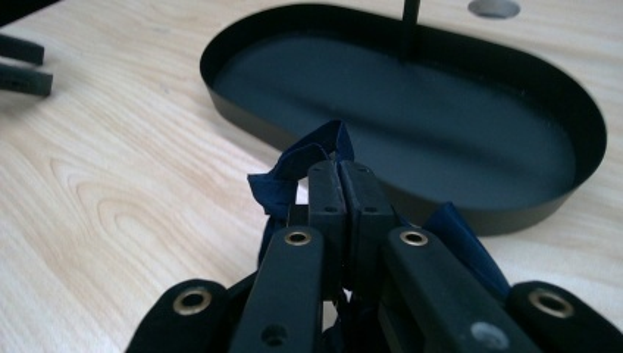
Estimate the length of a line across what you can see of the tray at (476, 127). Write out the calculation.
Physical size ~ 29.7 cm
Opposite edges: (239, 21), (574, 189)
Size in the image = sqrt((574 - 239)**2 + (189 - 21)**2) = 375 px
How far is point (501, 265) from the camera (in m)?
0.167
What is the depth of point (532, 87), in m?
0.228
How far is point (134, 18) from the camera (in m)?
0.406
